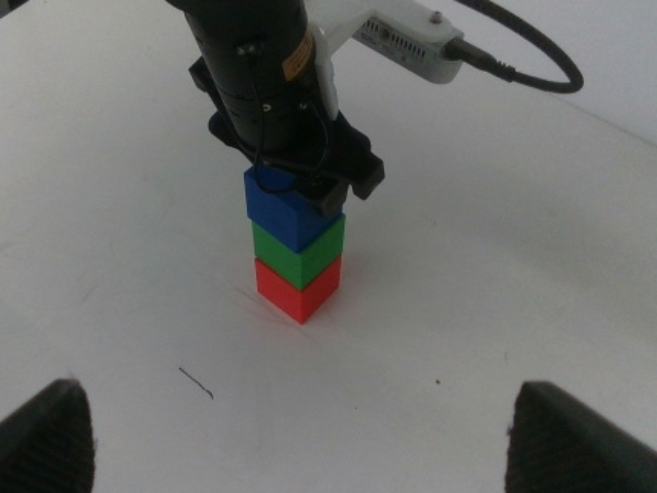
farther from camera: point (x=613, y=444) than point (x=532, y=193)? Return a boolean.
false

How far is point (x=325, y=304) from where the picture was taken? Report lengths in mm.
567 mm

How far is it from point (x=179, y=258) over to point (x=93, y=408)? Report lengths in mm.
142 mm

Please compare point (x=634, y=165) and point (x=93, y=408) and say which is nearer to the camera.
point (x=93, y=408)

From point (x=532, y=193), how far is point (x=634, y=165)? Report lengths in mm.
103 mm

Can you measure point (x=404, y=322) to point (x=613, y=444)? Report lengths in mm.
467 mm

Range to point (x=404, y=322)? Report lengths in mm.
562 mm

